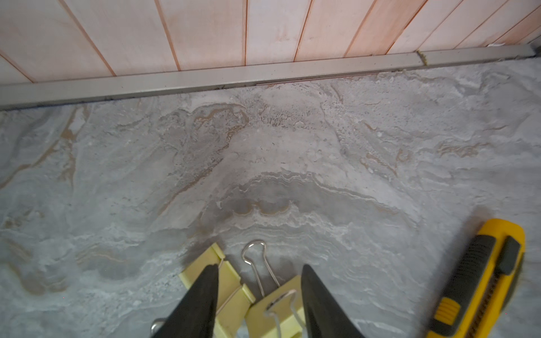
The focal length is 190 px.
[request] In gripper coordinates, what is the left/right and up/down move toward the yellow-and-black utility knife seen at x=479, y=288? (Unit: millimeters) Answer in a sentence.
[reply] The alignment correction needed for the yellow-and-black utility knife seen at x=479, y=288 in the gripper's own frame is 178 millimeters to the right and 63 millimeters down.
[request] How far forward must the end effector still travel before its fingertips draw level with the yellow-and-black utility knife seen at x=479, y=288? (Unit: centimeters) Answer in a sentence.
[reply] The remaining forward travel before the fingers are even with the yellow-and-black utility knife seen at x=479, y=288 is 3.6 centimeters.
